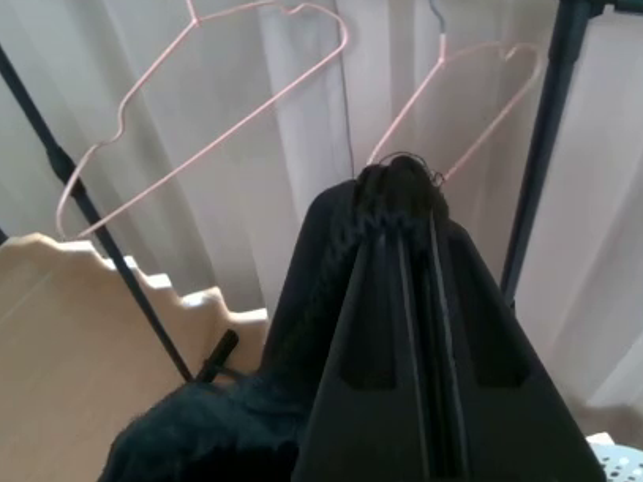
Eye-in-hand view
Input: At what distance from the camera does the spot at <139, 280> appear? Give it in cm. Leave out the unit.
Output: 180.6
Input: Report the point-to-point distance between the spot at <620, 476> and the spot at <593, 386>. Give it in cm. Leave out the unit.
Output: 18.3
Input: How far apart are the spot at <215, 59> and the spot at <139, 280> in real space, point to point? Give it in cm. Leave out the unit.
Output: 110.8
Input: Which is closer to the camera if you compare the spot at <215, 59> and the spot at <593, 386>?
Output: spot at <215, 59>
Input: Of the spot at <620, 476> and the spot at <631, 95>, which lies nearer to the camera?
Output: spot at <631, 95>
